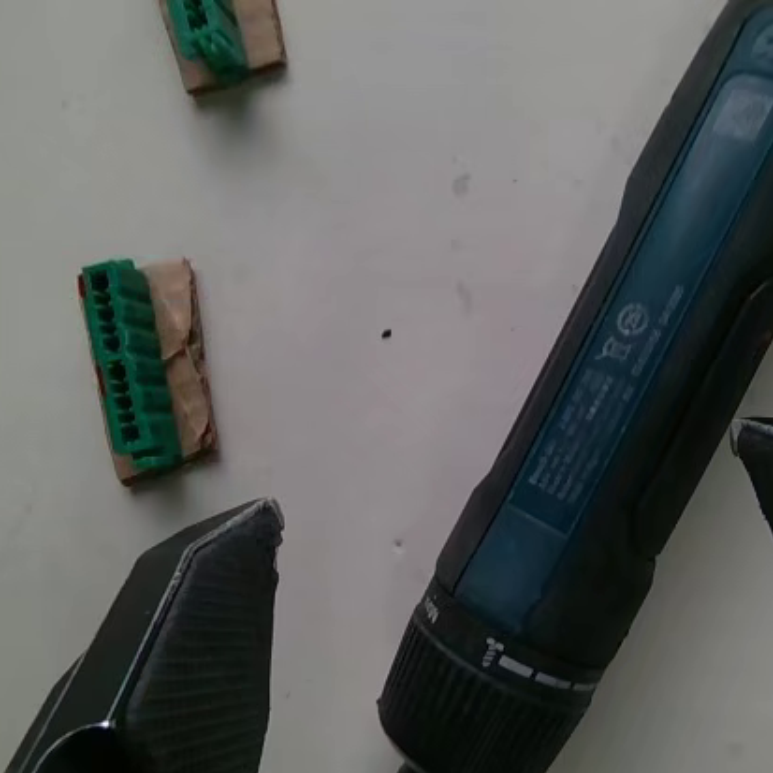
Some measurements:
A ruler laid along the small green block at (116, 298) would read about 4 centimetres.
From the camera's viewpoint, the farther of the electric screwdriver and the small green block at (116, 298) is the small green block.
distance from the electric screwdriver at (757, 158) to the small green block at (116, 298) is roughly 12 centimetres
